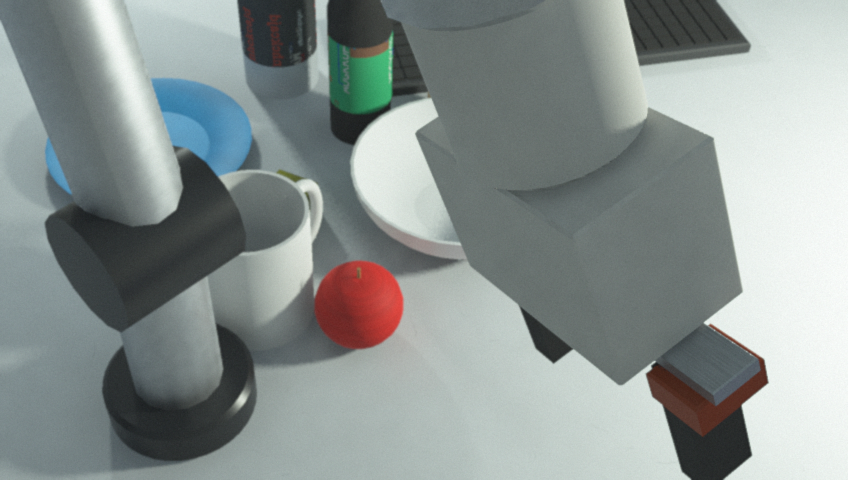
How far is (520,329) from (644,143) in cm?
57.0

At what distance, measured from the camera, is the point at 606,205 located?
268 mm

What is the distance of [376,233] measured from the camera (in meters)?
0.91

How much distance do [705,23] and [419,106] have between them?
382mm

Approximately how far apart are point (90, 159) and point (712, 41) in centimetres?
75.5

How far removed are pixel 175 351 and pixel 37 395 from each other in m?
0.16

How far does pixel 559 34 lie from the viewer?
0.819 ft

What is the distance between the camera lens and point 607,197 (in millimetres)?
270

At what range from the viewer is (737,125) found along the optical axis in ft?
3.41

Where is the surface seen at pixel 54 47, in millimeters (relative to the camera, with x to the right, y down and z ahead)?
(-194, -101, 536)

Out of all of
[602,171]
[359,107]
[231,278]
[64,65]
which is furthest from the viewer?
[359,107]

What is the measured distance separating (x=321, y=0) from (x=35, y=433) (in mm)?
609

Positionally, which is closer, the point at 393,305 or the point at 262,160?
the point at 393,305

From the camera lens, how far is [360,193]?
866 mm

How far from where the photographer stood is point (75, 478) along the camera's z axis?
73.2 centimetres

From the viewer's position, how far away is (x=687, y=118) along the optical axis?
3.424ft

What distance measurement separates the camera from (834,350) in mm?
841

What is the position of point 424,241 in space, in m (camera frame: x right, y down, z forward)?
(0.000, 0.001, 0.835)

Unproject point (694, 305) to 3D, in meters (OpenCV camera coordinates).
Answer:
(0.080, 0.019, 0.301)

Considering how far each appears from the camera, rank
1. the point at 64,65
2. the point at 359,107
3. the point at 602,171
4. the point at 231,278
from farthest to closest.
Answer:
the point at 359,107, the point at 231,278, the point at 64,65, the point at 602,171

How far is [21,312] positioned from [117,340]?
0.09 m

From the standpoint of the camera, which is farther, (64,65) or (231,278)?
(231,278)
